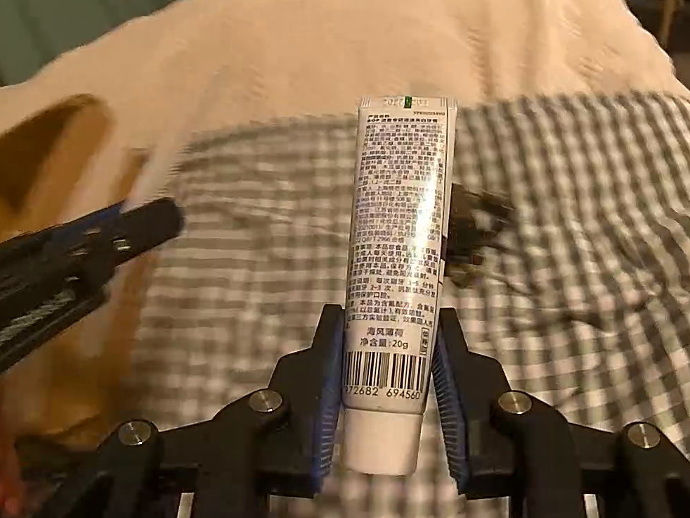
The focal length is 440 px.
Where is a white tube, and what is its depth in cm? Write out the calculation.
Pixel: (402, 174)
Endpoints: (348, 281), (440, 288)
Size in pixels = √((440 - 348)² + (288 - 281)²) = 92 px
True size ≈ 2.3 cm
Distance = focal length · true size / size in pixels = 440 · 2.3 / 92 = 11.0 cm
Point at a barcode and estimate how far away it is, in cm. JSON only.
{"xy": [367, 368], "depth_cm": 10.1}
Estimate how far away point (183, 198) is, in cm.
39.2
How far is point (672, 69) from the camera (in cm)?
41.1
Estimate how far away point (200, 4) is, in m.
0.585
